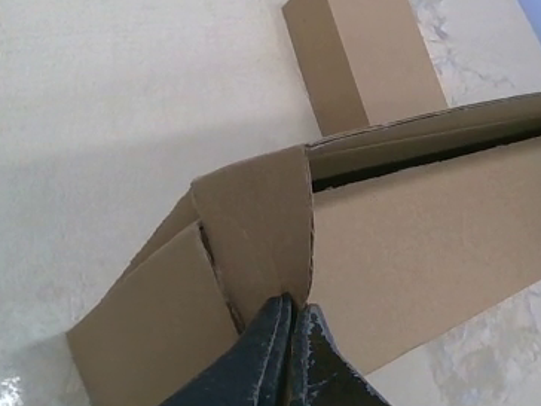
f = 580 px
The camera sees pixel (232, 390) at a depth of 3.5 inches.
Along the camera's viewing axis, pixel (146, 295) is 8.6 inches out.
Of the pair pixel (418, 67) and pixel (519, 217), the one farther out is pixel (418, 67).
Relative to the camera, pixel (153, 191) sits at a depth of 14.5 inches.
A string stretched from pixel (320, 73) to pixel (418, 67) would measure 3.2 inches.
